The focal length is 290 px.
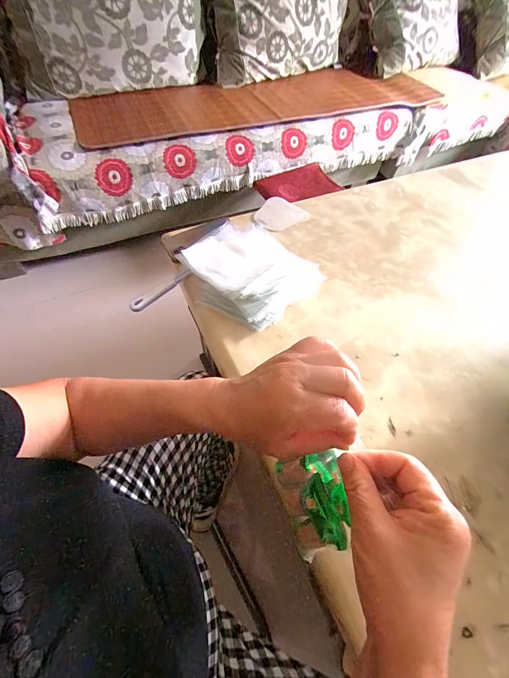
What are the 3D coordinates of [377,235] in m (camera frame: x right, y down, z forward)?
(0.290, -0.245, 0.679)

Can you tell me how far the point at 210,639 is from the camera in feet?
1.087

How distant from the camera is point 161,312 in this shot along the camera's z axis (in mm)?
1251

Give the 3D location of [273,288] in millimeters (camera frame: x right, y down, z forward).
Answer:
(34, -87, 500)

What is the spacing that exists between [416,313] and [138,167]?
0.981 m

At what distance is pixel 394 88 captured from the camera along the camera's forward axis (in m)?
1.303

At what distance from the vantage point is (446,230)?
2.374 ft

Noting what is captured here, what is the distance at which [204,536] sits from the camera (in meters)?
0.715

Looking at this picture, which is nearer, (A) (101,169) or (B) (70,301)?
(A) (101,169)

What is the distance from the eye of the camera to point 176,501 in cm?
44.3

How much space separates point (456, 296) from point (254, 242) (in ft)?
1.398

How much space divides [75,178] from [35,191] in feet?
0.402

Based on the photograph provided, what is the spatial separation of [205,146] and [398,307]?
2.893 ft

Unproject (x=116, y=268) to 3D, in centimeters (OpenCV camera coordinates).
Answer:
(-59.9, -30.7, 125.1)

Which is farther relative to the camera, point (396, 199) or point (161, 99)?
point (161, 99)

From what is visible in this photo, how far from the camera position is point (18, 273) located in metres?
1.148

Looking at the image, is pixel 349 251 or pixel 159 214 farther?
pixel 159 214

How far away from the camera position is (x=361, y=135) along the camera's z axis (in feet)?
4.040

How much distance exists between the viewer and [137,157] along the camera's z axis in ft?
3.149

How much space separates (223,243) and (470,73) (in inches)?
75.64

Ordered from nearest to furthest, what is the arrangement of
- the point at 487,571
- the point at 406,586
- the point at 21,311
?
1. the point at 406,586
2. the point at 487,571
3. the point at 21,311

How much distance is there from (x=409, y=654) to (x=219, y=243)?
564mm

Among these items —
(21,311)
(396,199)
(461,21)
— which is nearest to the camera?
(396,199)
